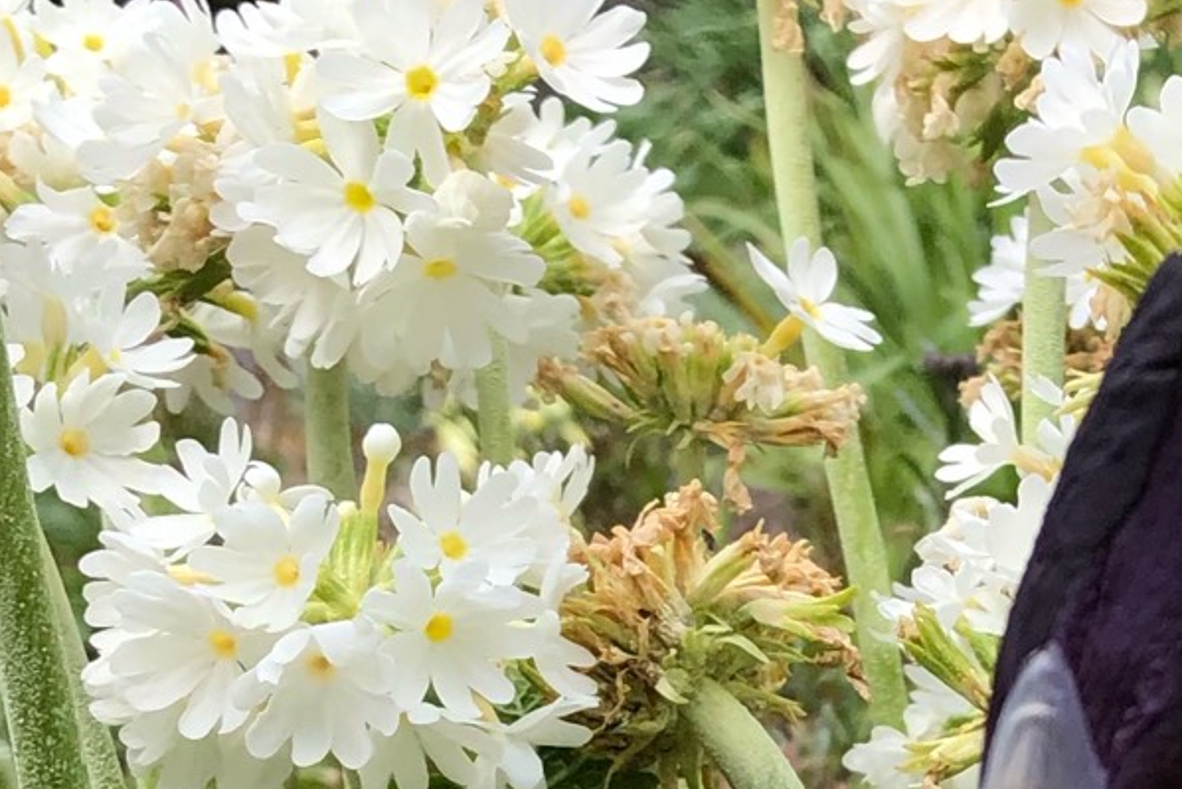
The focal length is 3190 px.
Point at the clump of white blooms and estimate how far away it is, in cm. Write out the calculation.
Pixel: (342, 625)
Endpoints: (91, 625), (586, 655)
Apparent span = √((586 − 91)² + (655 − 625)²) = 496 px
Physical span ≈ 5.8 cm
Distance from the camera = focal length × physical span / apparent span = 3190 × 5.8 / 496 = 37.3 cm
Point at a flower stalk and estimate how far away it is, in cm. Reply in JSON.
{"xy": [0, 511], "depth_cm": 33.8}
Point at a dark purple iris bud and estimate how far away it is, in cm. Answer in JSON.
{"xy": [1159, 576], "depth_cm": 30.2}
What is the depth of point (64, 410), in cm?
40.0
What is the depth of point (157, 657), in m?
0.369
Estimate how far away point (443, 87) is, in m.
0.390
